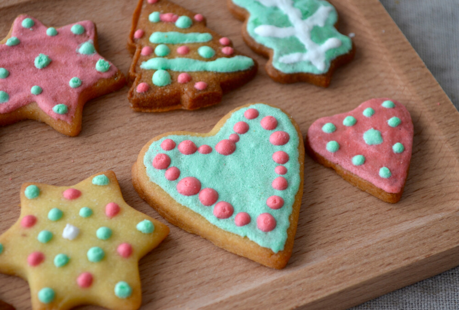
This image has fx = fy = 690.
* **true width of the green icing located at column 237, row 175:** 58 mm.
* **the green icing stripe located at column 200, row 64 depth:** 283 mm.
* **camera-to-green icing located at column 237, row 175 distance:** 258 mm.
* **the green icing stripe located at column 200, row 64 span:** 46 mm.
